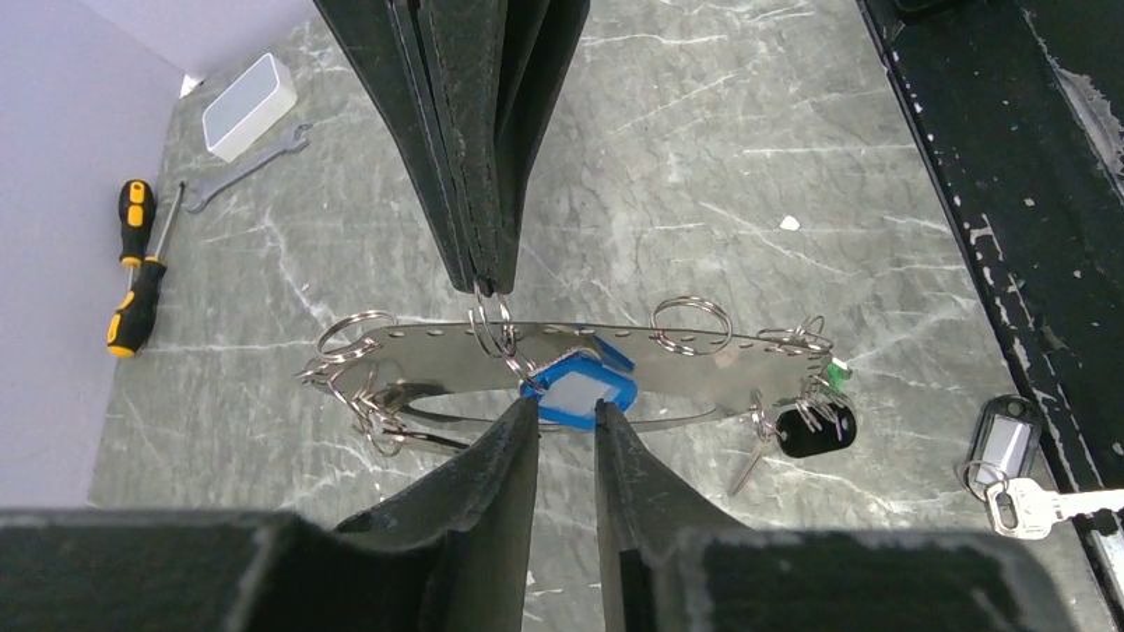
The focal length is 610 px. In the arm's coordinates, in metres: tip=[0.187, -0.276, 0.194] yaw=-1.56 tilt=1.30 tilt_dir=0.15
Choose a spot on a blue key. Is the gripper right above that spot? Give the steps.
Blue key: pixel (573, 392)
Going straight down, the gripper lands at: (740, 496)
Error right in the image ≈ -0.005 m
Error up in the image ≈ 0.008 m
Image right, in the arm's axes = (cos(yaw), sin(yaw)) = (cos(-1.56), sin(-1.56)) = (0.011, -1.000)
Image up, in the arm's axes = (-sin(yaw), cos(yaw)) = (1.000, 0.011)
Move = error right * image right + error up * image up = -0.005 * (0.011, -1.000) + 0.008 * (1.000, 0.011) = (0.008, 0.005) m
Goal = tip + move = (0.187, -0.276) + (0.008, 0.005) = (0.195, -0.271) m
Distance to move = sqrt(0.008^2 + 0.005^2) = 0.009 m
Lined up (within 0.02 m)? 0.009 < 0.02, so yes
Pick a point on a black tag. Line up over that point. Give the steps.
Black tag: pixel (803, 434)
Going straight down, the gripper lands at: (740, 496)
Error right in the image ≈ 0.033 m
Error up in the image ≈ 0.028 m
Image right, in the arm's axes = (cos(yaw), sin(yaw)) = (cos(-1.56), sin(-1.56)) = (0.011, -1.000)
Image up, in the arm's axes = (-sin(yaw), cos(yaw)) = (1.000, 0.011)
Move = error right * image right + error up * image up = 0.033 * (0.011, -1.000) + 0.028 * (1.000, 0.011) = (0.028, -0.033) m
Goal = tip + move = (0.187, -0.276) + (0.028, -0.033) = (0.215, -0.309) m
Distance to move = sqrt(0.028^2 + (-0.033)^2) = 0.043 m
Lined up before moving (within 0.02 m)? 0.043 >= 0.02, so no
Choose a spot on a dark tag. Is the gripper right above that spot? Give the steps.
Dark tag: pixel (1010, 448)
Going straight down, the gripper lands at: (740, 496)
Error right in the image ≈ 0.117 m
Error up in the image ≈ 0.015 m
Image right, in the arm's axes = (cos(yaw), sin(yaw)) = (cos(-1.56), sin(-1.56)) = (0.011, -1.000)
Image up, in the arm's axes = (-sin(yaw), cos(yaw)) = (1.000, 0.011)
Move = error right * image right + error up * image up = 0.117 * (0.011, -1.000) + 0.015 * (1.000, 0.011) = (0.016, -0.117) m
Goal = tip + move = (0.187, -0.276) + (0.016, -0.117) = (0.203, -0.393) m
Distance to move = sqrt(0.016^2 + (-0.117)^2) = 0.118 m
Lined up (within 0.02 m)? 0.118 >= 0.02, so no
